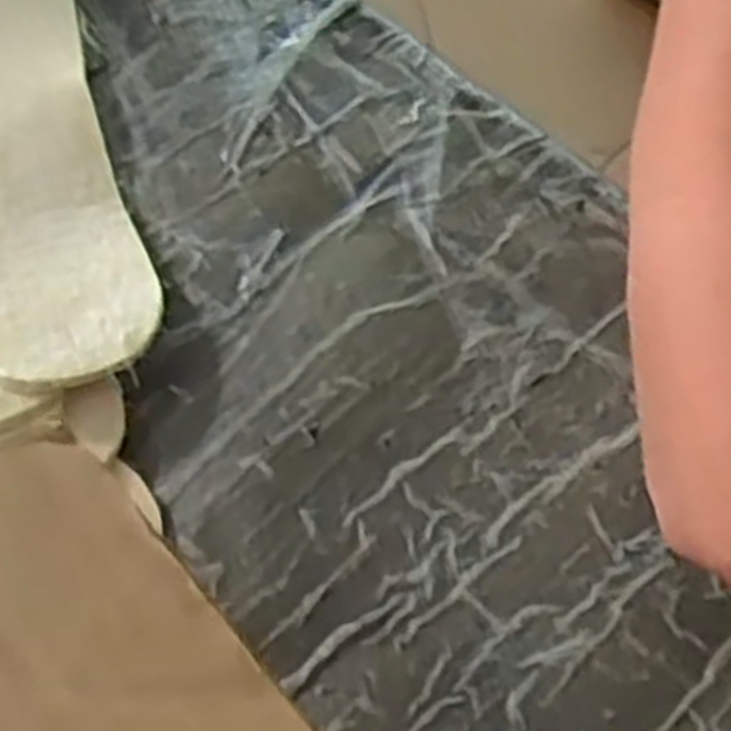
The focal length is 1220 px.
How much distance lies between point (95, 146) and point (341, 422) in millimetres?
125

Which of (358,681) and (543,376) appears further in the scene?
(543,376)

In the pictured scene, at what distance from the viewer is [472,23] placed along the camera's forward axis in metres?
1.608

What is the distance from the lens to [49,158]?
1.282 ft

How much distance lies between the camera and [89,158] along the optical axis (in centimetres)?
39.5

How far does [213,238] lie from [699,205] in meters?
0.170

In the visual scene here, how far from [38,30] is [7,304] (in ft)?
0.378

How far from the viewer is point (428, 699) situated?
0.335 metres

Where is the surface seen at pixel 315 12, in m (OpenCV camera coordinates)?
(-0.018, -0.127, 0.434)

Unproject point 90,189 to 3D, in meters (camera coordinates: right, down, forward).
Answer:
(-0.090, -0.058, 0.391)

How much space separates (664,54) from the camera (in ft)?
1.006

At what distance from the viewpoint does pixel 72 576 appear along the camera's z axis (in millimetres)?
227

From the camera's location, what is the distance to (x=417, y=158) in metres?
0.408

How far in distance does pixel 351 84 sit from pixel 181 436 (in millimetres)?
141

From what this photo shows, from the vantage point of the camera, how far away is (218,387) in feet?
1.228

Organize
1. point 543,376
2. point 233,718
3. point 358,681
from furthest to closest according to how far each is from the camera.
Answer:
1. point 543,376
2. point 358,681
3. point 233,718

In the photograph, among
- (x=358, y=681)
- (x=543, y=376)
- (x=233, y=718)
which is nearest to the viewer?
(x=233, y=718)

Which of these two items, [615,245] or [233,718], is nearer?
[233,718]

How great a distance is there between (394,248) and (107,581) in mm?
190

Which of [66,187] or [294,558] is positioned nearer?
[294,558]

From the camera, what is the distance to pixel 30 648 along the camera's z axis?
22.2 cm

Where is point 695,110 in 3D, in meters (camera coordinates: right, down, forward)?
(0.077, -0.060, 0.288)

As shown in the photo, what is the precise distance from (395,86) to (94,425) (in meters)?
0.162
